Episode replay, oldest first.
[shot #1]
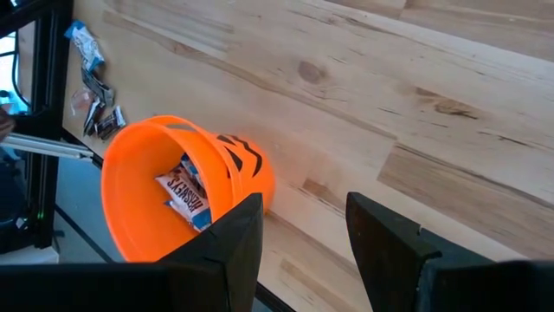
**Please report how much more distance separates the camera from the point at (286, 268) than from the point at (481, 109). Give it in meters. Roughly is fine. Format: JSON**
{"answer_m": 0.11}

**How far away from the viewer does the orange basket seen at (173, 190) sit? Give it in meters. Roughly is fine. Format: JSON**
{"answer_m": 0.29}

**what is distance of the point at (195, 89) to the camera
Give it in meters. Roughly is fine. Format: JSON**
{"answer_m": 0.35}

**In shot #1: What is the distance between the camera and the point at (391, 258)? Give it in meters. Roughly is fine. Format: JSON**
{"answer_m": 0.07}

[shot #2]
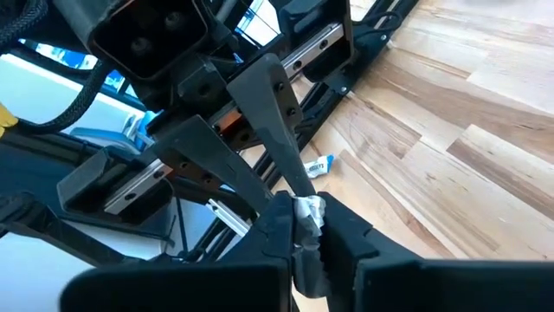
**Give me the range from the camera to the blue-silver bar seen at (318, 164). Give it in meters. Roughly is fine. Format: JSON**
{"answer_m": 0.49}

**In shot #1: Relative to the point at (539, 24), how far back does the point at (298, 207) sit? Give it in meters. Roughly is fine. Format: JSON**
{"answer_m": 0.11}

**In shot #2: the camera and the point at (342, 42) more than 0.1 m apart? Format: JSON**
{"answer": true}

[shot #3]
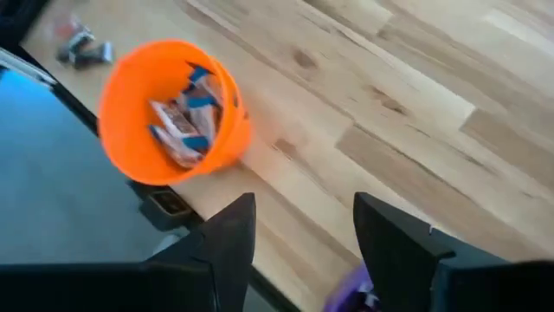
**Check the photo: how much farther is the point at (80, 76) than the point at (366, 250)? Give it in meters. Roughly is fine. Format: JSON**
{"answer_m": 0.36}

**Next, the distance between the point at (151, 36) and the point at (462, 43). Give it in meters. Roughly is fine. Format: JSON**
{"answer_m": 0.43}

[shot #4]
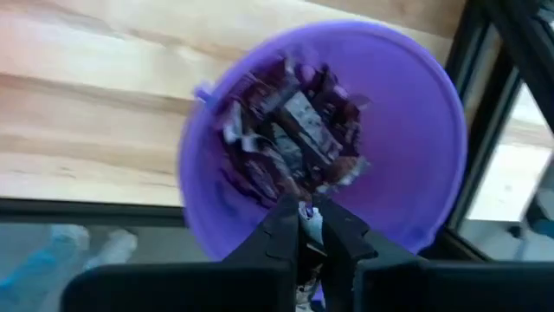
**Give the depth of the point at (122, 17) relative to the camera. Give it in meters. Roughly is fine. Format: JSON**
{"answer_m": 0.20}

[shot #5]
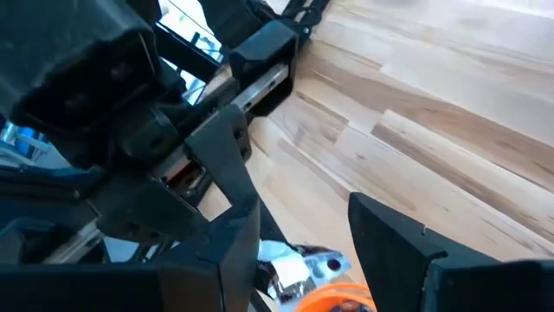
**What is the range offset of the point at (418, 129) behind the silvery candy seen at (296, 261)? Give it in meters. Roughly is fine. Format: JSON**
{"answer_m": 0.29}

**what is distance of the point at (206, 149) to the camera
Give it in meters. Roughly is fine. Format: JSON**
{"answer_m": 0.12}

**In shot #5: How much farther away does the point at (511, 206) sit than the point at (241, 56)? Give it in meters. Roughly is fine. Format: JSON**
{"answer_m": 0.17}

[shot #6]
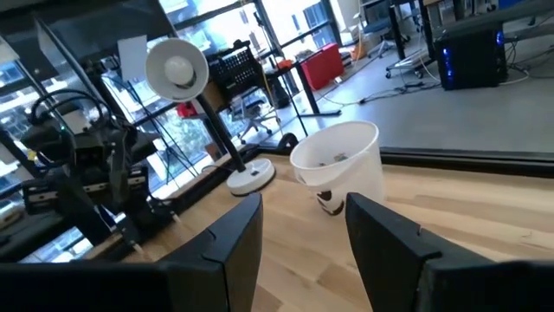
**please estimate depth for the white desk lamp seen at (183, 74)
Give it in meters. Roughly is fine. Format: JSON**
{"answer_m": 0.60}

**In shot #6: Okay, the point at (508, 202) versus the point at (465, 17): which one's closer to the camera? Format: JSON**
{"answer": "point at (508, 202)"}

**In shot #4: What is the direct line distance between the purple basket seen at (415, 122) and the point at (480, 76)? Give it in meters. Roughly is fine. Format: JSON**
{"answer_m": 0.15}

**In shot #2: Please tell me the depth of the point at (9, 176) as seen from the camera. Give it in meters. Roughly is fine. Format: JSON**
{"answer_m": 2.16}

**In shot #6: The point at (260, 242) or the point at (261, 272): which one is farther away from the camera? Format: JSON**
{"answer": "point at (261, 272)"}

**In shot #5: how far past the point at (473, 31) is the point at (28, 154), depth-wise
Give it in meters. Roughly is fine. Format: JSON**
{"answer_m": 2.12}

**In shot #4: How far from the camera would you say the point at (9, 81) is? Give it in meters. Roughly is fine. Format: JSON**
{"answer_m": 0.19}

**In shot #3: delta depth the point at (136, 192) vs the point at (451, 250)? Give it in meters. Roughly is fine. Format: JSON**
{"answer_m": 0.30}

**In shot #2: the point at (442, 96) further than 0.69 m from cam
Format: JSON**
{"answer": false}

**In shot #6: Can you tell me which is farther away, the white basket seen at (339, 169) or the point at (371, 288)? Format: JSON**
{"answer": "white basket seen at (339, 169)"}

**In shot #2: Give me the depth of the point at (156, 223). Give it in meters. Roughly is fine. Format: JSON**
{"answer_m": 3.02}

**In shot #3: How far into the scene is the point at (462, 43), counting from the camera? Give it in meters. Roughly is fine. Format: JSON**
{"answer_m": 0.33}

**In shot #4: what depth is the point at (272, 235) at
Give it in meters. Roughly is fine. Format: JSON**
{"answer_m": 0.07}

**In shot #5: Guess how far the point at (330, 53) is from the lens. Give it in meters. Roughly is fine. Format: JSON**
{"answer_m": 0.50}

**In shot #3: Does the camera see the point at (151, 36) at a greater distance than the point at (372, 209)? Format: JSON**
{"answer": true}

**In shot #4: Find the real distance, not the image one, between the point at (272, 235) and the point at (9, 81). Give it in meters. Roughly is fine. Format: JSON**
{"answer_m": 0.24}

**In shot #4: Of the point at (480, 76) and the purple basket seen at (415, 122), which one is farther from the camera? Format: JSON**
{"answer": "point at (480, 76)"}

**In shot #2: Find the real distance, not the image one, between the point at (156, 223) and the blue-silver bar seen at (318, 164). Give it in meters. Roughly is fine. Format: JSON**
{"answer_m": 2.98}

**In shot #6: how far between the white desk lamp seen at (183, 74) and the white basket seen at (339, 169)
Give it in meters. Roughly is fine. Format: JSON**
{"answer_m": 0.41}

